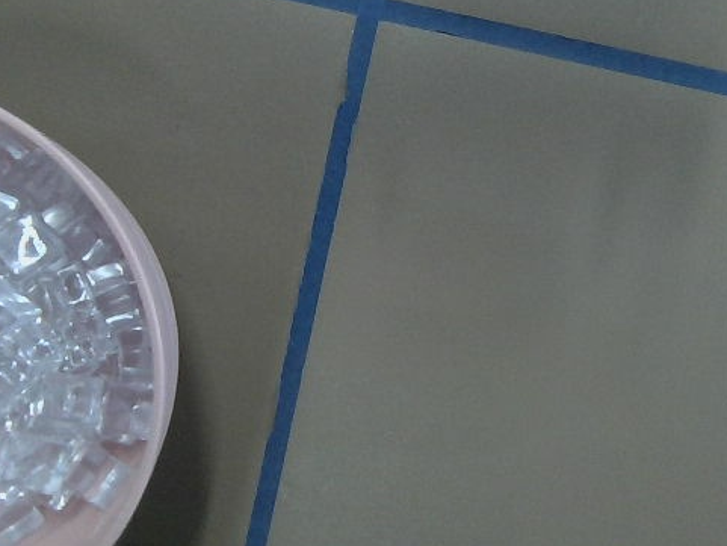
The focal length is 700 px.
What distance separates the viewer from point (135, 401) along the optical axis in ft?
0.95

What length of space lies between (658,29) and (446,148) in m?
0.11

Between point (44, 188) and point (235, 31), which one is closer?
point (44, 188)

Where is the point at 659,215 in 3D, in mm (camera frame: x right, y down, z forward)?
(136, -26, 315)

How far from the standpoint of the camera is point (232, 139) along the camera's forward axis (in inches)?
12.81

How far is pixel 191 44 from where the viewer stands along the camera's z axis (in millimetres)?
323

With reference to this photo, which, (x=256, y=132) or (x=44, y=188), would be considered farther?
(x=256, y=132)

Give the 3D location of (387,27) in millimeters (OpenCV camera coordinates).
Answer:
(11, -111, 316)

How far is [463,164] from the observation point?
31.9cm

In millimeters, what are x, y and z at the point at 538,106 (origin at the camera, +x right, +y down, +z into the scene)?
(80, -76, 315)

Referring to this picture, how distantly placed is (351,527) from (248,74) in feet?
0.72

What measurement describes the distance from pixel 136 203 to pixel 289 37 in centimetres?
10.4

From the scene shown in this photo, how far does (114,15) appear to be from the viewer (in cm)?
32.4

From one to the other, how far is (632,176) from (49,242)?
250mm

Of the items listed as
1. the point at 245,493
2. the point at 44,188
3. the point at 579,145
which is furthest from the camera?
the point at 245,493

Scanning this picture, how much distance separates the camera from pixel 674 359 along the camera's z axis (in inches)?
12.62

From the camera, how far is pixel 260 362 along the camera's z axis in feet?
1.09

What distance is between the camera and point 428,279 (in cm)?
32.5

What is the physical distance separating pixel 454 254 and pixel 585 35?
0.378ft

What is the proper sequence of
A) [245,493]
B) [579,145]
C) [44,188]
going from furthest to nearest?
1. [245,493]
2. [579,145]
3. [44,188]

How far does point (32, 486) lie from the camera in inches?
11.41

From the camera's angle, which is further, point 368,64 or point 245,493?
point 245,493

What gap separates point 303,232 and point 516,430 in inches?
5.41
